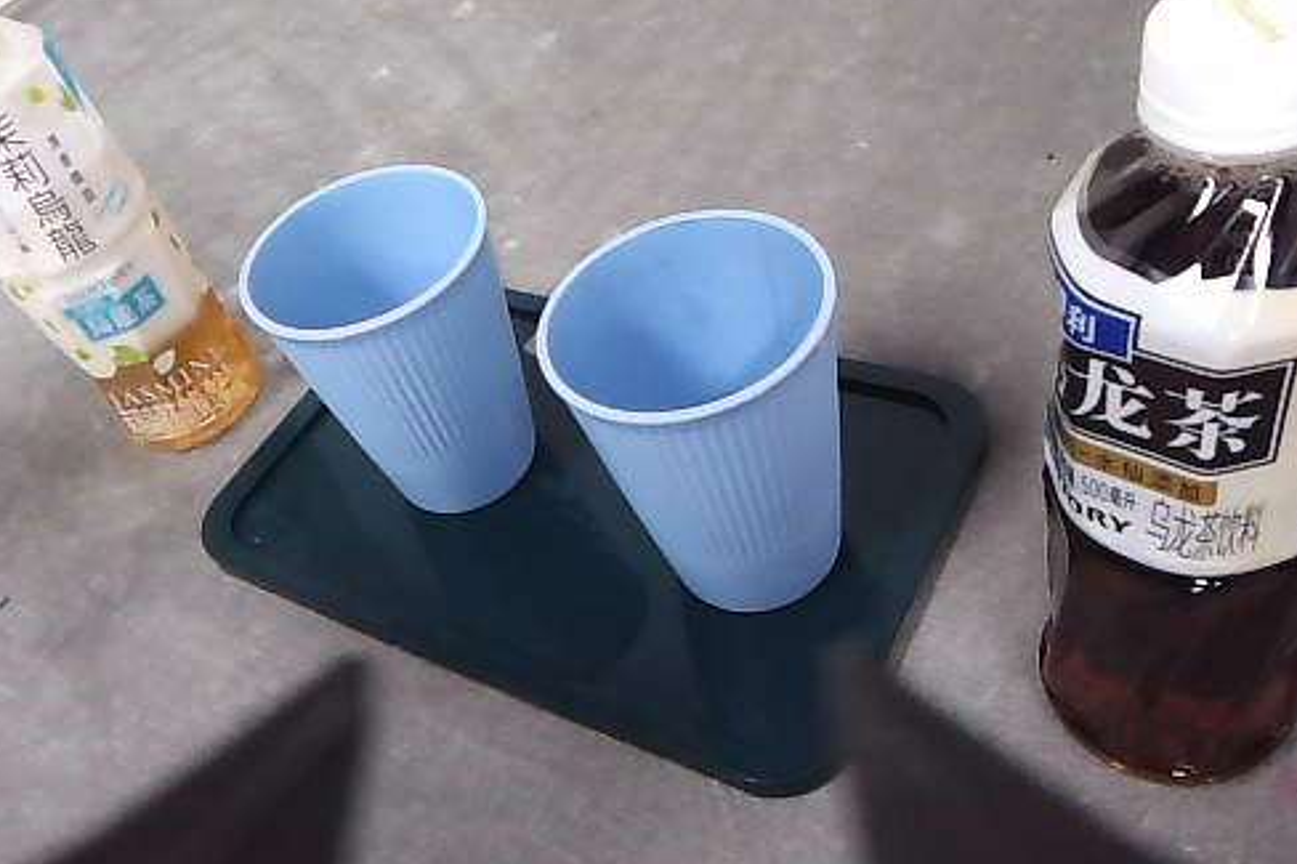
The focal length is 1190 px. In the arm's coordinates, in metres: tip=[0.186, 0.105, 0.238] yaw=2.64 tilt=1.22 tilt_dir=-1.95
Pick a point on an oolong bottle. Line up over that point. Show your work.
Oolong bottle: at (1213, 378)
Where the gripper would land: below the picture
Gap right in the picture ~ 0.092 m
Gap up in the picture ~ 0.087 m
Picture right, in the arm's axes = (cos(yaw), sin(yaw)) = (cos(2.64), sin(2.64)) = (-0.877, 0.481)
Picture up, in the arm's axes = (-sin(yaw), cos(yaw)) = (-0.481, -0.877)
Move = gap right * picture right + gap up * picture up = 0.092 * (-0.877, 0.481) + 0.087 * (-0.481, -0.877) = (-0.123, -0.032) m
New position = tip + move = (0.186, 0.105) + (-0.123, -0.032) = (0.063, 0.073) m
Distance to move = sqrt((-0.123)**2 + (-0.032)**2) = 0.127 m
Lined up before the move (within 0.02 m)? 0.127 >= 0.02, so no
